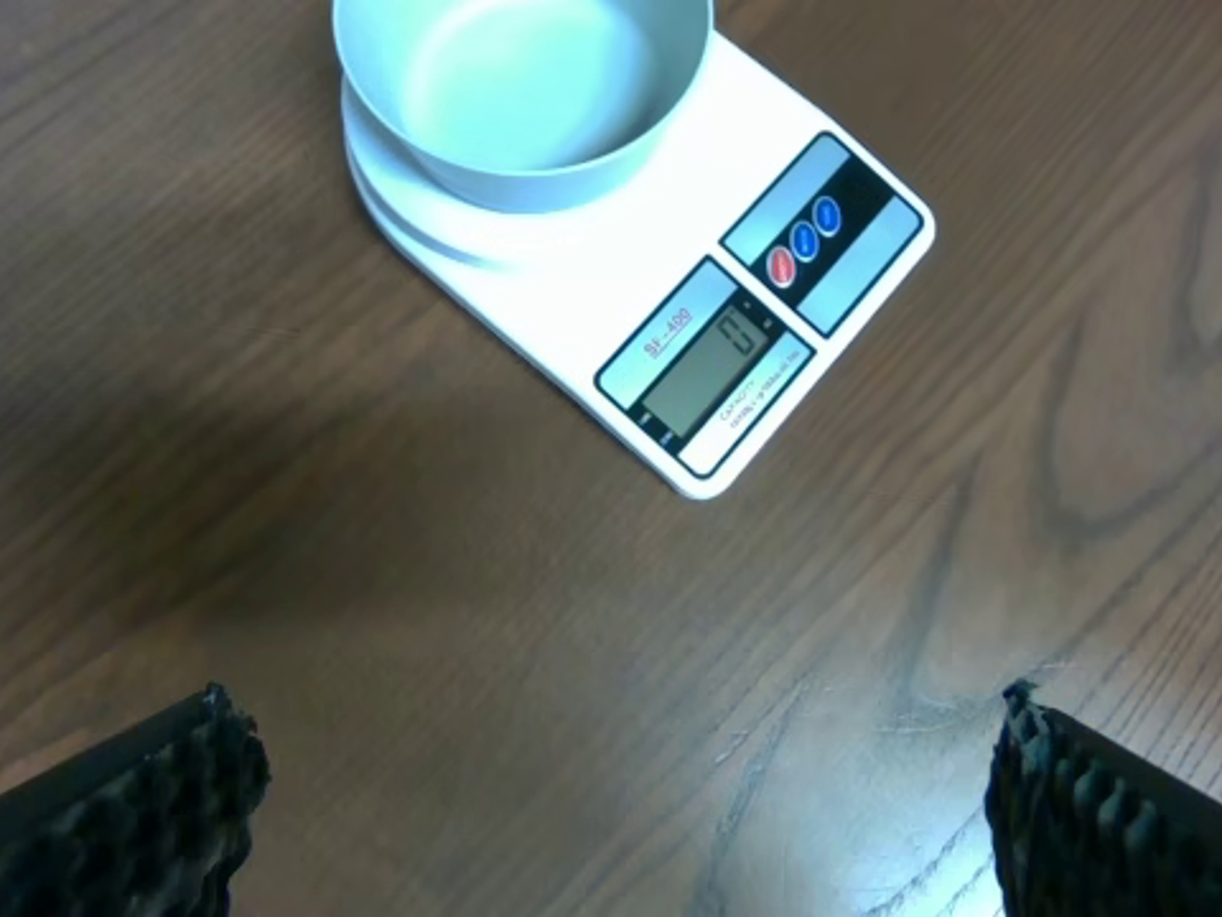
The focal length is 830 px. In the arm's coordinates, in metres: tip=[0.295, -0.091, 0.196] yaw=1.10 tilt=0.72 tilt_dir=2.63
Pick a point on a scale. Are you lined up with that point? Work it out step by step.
Scale: at (681, 294)
Spot straight below the gripper: (608, 706)
Error right in the picture ~ 0.025 m
Error up in the picture ~ 0.147 m
Picture right, in the arm's axes = (cos(yaw), sin(yaw)) = (cos(1.10), sin(1.10)) = (0.454, 0.891)
Picture up, in the arm's axes = (-sin(yaw), cos(yaw)) = (-0.891, 0.454)
Move = error right * picture right + error up * picture up = 0.025 * (0.454, 0.891) + 0.147 * (-0.891, 0.454) = (-0.120, 0.089) m
Target = tip + move = (0.295, -0.091) + (-0.120, 0.089) = (0.175, -0.002) m
Distance to move = sqrt((-0.120)**2 + 0.089**2) = 0.149 m
Lined up (within 0.02 m)? 0.149 >= 0.02, so no
